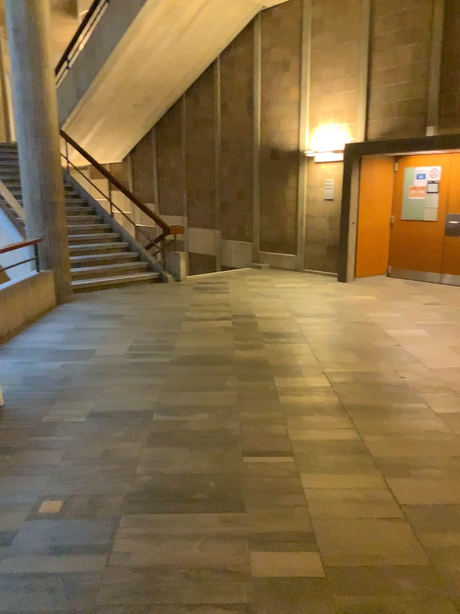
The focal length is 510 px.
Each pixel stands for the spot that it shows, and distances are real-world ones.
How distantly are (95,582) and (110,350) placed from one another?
3.03m

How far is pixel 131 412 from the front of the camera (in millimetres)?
3566

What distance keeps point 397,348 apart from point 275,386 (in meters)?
1.56

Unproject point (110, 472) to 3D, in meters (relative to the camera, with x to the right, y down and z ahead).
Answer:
(-0.66, 0.95, 2.81)

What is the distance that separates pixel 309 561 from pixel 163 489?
0.86 metres

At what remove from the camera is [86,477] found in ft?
9.06

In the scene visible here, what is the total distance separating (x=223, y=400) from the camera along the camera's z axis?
12.3 feet

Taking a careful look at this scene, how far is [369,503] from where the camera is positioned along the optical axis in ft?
8.24

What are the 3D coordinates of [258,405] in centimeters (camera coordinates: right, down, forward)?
(22, 76, 368)

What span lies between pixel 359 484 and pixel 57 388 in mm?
2445

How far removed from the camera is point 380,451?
3029 millimetres

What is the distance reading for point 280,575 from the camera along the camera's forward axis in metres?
2.06

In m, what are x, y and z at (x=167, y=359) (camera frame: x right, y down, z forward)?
(-0.56, 0.54, 4.62)

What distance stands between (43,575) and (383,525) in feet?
4.91

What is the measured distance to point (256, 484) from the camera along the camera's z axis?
8.82 ft

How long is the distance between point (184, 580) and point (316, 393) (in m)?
2.08

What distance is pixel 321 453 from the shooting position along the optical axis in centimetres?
300

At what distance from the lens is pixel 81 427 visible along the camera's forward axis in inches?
132
